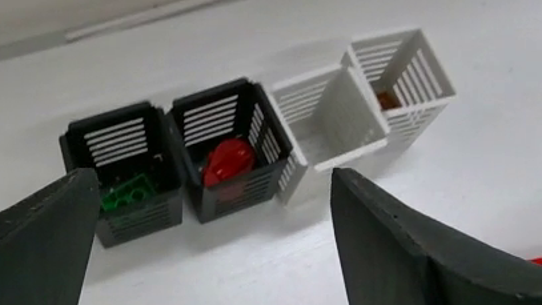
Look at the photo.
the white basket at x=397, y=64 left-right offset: right by 7 in
